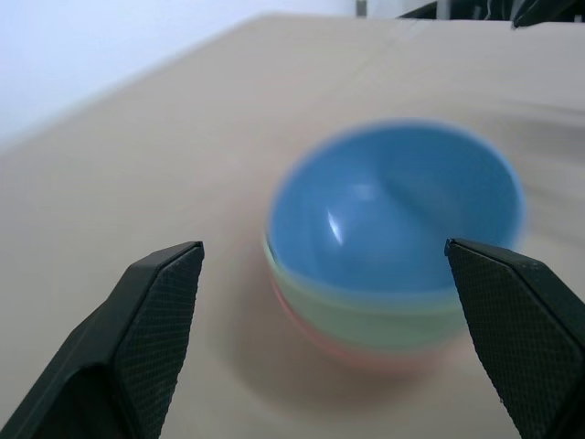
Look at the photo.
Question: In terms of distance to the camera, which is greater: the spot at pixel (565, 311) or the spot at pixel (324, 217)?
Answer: The spot at pixel (324, 217), I'd say.

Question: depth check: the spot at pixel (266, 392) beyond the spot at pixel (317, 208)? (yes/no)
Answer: no

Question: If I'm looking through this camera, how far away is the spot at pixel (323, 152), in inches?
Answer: 9.5 inches, roughly.

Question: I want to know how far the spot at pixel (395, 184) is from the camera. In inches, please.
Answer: Maybe 9.8 inches.

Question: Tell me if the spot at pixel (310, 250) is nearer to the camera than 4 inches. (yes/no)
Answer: no

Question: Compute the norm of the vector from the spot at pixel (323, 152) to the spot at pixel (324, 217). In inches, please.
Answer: About 1.7 inches.

